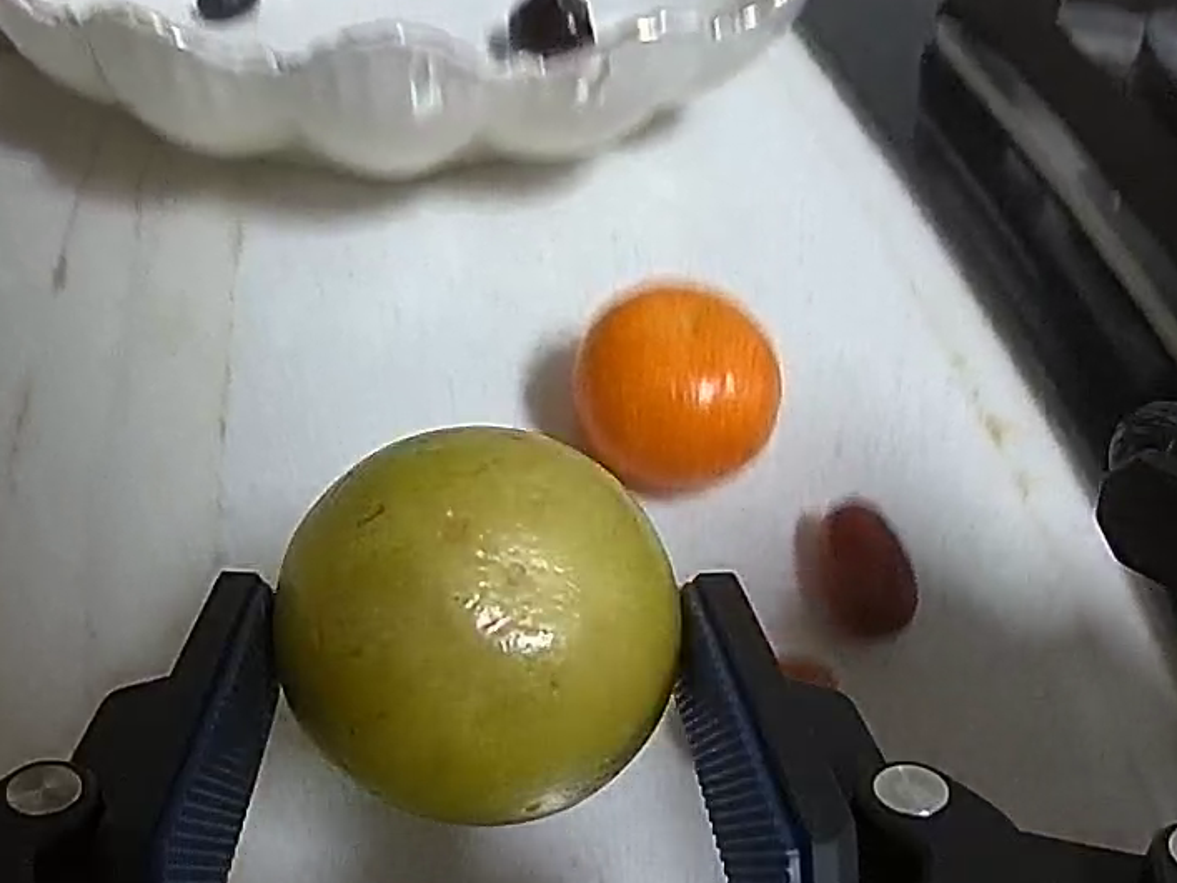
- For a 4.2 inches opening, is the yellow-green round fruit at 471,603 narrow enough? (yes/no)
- Yes.
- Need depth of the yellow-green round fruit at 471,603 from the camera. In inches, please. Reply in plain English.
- The camera is 3.9 inches from the yellow-green round fruit at 471,603.
